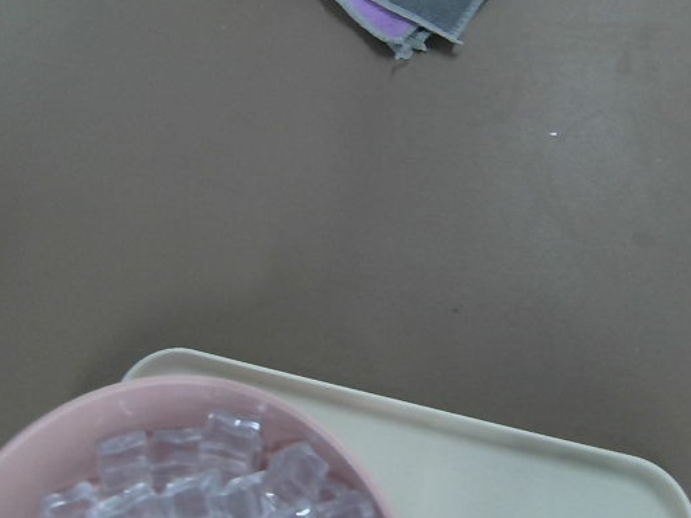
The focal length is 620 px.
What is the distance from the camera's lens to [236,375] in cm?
35.0

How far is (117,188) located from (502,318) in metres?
0.25

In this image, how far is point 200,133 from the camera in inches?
15.80

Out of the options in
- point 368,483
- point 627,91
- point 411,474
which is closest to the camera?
point 368,483

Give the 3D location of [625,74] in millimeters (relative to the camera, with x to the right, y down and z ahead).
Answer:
(171, -113, 375)

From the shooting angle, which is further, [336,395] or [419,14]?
[419,14]

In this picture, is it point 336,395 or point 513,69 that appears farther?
point 513,69

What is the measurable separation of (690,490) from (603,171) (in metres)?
0.18

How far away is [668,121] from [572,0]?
10.0 centimetres

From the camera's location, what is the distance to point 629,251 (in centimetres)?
34.5

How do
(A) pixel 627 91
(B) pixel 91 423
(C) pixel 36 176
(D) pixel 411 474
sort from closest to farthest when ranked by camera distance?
(B) pixel 91 423, (D) pixel 411 474, (A) pixel 627 91, (C) pixel 36 176

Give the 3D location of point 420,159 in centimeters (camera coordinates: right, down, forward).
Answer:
(4.6, -6.1, 37.7)

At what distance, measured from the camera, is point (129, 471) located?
28.5 centimetres

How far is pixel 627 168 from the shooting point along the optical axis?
358mm

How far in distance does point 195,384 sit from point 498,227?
0.629ft

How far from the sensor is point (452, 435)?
1.074 ft

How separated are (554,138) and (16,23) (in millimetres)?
371

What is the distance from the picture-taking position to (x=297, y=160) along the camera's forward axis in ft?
1.27

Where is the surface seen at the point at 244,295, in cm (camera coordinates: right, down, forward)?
(-5.9, 2.2, 36.7)

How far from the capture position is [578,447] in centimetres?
31.6

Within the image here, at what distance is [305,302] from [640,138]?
220 mm

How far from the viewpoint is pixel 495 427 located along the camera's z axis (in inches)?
12.81

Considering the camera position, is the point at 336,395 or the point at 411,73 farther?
the point at 411,73
